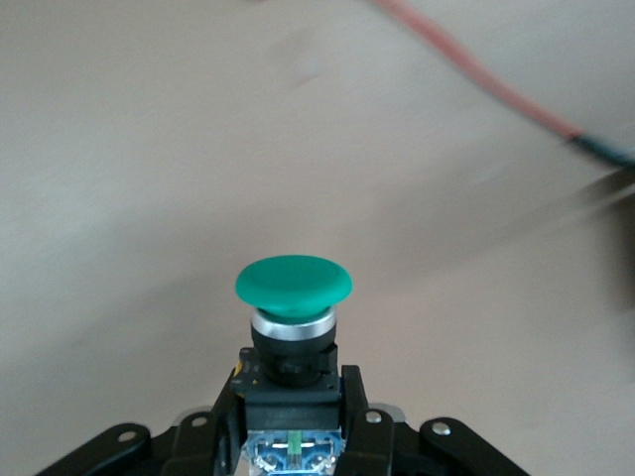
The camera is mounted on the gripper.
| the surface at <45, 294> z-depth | 264 millimeters. |
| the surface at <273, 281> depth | 131 millimeters. |
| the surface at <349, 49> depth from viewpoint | 242 millimeters. |
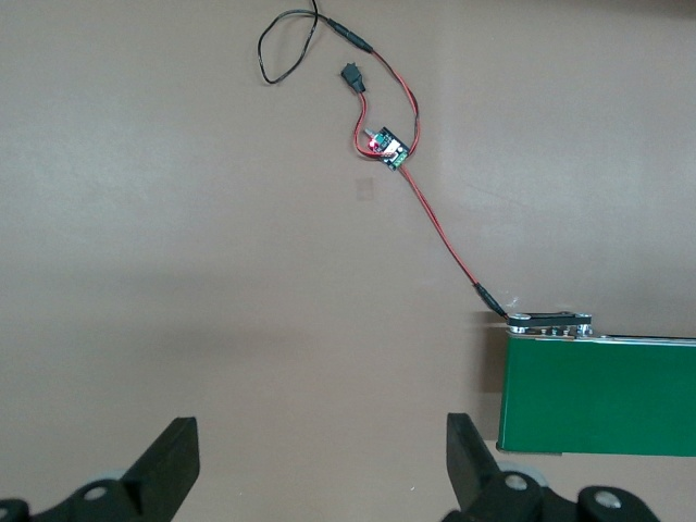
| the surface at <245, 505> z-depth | 612 millimeters. |
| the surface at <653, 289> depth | 589 millimeters. |
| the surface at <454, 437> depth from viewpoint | 139 millimeters. |
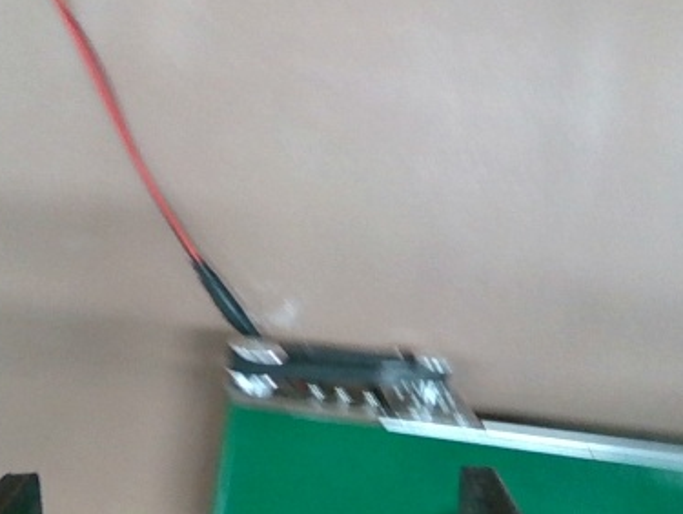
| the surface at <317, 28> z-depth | 398 millimeters. |
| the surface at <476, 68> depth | 413 millimeters. |
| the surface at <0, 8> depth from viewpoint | 375 millimeters. |
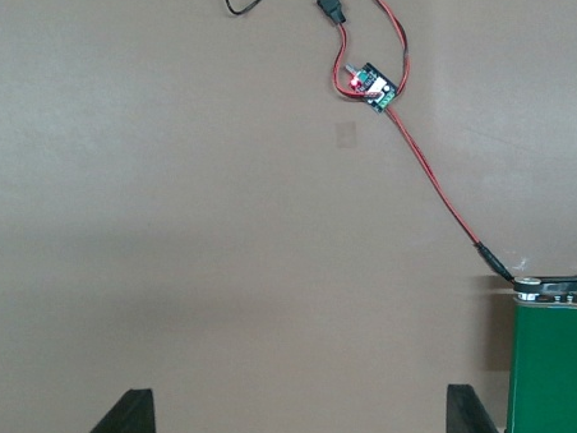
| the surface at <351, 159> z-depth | 571 millimeters. |
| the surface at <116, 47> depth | 579 millimeters. |
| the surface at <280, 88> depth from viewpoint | 569 millimeters. |
